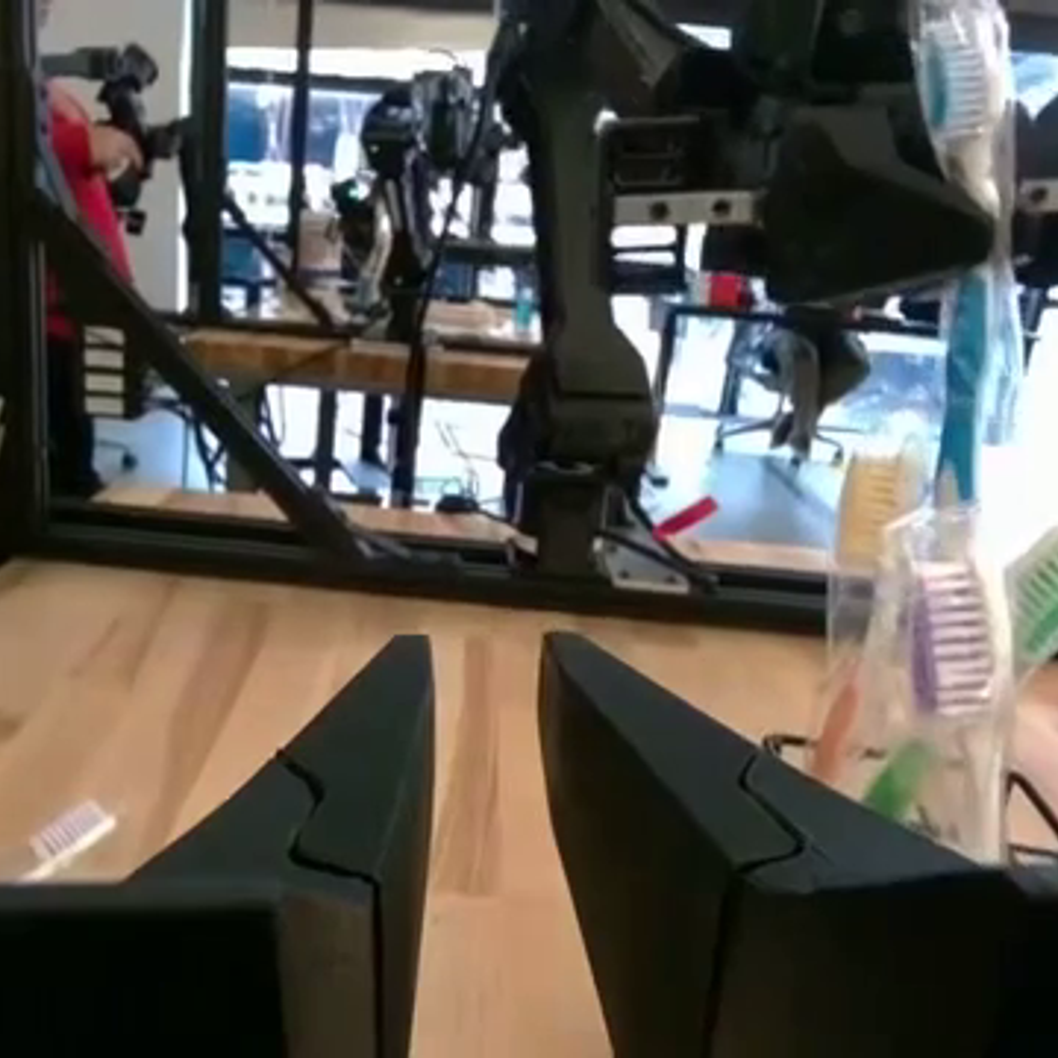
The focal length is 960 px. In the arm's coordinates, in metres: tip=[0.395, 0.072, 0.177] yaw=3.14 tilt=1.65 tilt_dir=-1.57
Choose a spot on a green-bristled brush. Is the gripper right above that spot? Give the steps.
Green-bristled brush: at (1053, 577)
Going straight down, the gripper lands: below the picture
Offset right in the picture: about 0.119 m
Offset up in the picture: about 0.080 m
Picture right, in the arm's axes = (cos(yaw), sin(yaw)) = (cos(3.14), sin(3.14)) = (-1.000, 0.002)
Picture up, in the arm's axes = (-sin(yaw), cos(yaw)) = (-0.002, -1.000)
Move = offset right * picture right + offset up * picture up = 0.119 * (-1.000, 0.002) + 0.080 * (-0.002, -1.000) = (-0.119, -0.080) m
New position = tip + move = (0.395, 0.072) + (-0.119, -0.080) = (0.276, -0.008) m
Distance to move = sqrt((-0.119)^2 + (-0.080)^2) = 0.143 m
Lined up (within 0.02 m)? 0.143 >= 0.02, so no
